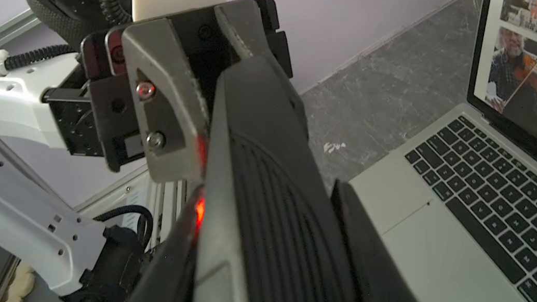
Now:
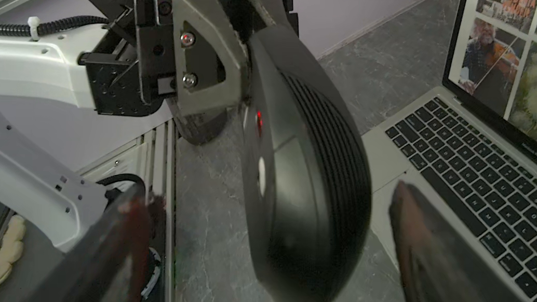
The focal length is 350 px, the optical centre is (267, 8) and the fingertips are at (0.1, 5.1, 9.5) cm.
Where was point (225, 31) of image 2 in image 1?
[180, 82]
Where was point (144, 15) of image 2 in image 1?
[95, 65]
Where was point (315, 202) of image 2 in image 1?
out of view
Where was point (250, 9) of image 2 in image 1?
[222, 40]
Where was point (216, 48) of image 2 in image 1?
[172, 105]
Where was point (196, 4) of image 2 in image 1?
[147, 48]
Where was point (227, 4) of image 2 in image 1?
[194, 38]
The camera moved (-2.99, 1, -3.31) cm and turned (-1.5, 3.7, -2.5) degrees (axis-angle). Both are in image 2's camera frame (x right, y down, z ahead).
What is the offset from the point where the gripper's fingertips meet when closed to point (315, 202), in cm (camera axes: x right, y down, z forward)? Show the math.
Same point in image 1: out of view, so can't triangulate
Depth by eye ≈ 9.2 cm
Right of the camera ≈ 1.3 cm
Down from the camera ≈ 4.8 cm
Offset = (right, down, depth) - fingertips = (1.3, 4.8, 9.2) - (0.1, 5.1, 9.5) = (1.2, -0.3, -0.3) cm
Between the fingers? yes
